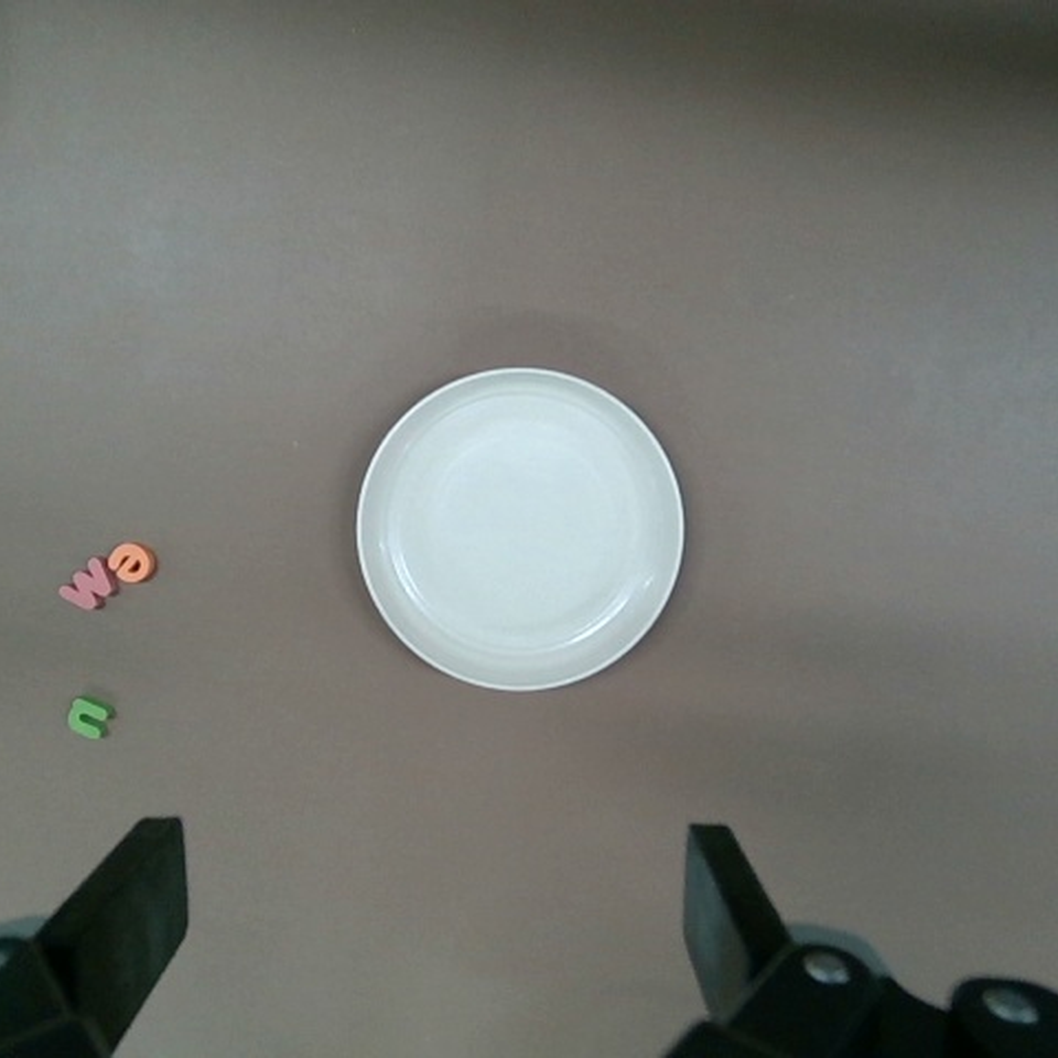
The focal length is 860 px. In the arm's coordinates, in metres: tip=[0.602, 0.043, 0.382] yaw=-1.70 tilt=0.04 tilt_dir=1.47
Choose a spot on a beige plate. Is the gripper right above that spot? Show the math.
Beige plate: at (521, 527)
Where the gripper would land: (498, 556)
Error right in the picture ~ 0.014 m
Error up in the picture ~ 0.018 m
Picture right, in the arm's axes = (cos(yaw), sin(yaw)) = (cos(-1.70), sin(-1.70)) = (-0.129, -0.992)
Picture up, in the arm's axes = (-sin(yaw), cos(yaw)) = (0.992, -0.129)
Move = error right * picture right + error up * picture up = 0.014 * (-0.129, -0.992) + 0.018 * (0.992, -0.129) = (0.016, -0.016) m
New position = tip + move = (0.602, 0.043) + (0.016, -0.016) = (0.618, 0.027) m
Distance to move = sqrt(0.016**2 + (-0.016)**2) = 0.023 m
Lined up (within 0.02 m)? 0.023 >= 0.02, so no
